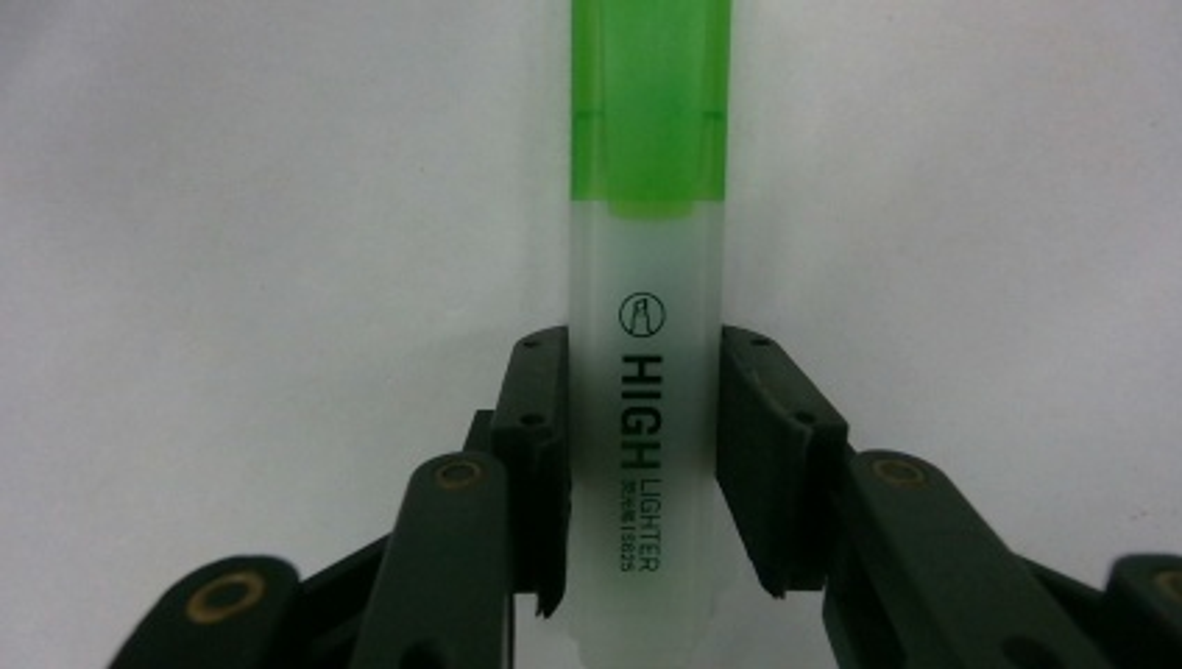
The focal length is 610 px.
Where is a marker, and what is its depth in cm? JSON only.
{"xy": [650, 45], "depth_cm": 7.7}
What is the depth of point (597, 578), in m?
0.092
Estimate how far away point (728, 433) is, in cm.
8.8
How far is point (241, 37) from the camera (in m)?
0.102
